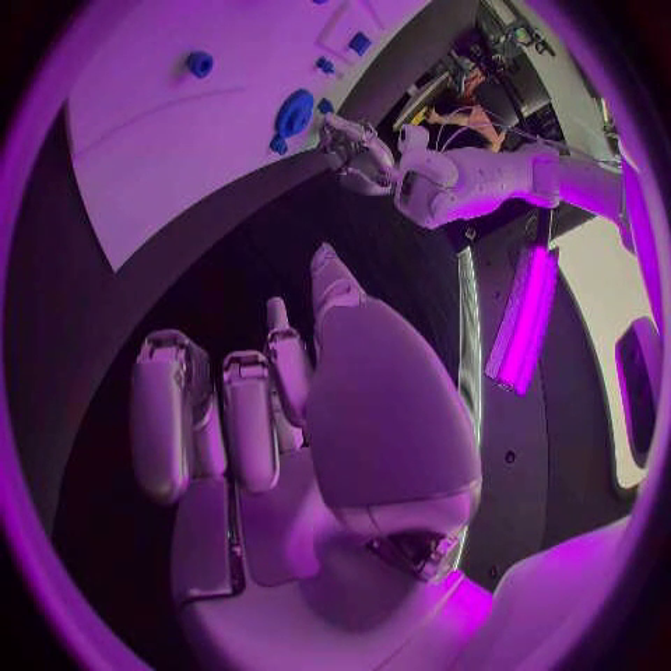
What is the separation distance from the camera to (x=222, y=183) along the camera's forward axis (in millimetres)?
195

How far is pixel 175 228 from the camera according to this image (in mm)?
176

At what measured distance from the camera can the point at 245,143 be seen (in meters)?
0.17

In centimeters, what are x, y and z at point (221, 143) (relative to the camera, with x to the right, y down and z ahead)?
(-11.4, -16.2, 13.9)

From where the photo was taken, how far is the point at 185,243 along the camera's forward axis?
21.8 cm

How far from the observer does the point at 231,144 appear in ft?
0.50

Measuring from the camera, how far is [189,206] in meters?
0.17

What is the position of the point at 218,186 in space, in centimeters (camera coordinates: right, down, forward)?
(-14.5, -15.5, 19.1)

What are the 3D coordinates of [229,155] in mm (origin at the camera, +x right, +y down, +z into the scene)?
(-118, -170, 165)

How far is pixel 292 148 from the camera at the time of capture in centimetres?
27.4

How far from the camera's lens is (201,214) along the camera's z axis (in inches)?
8.37

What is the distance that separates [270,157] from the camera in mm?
237
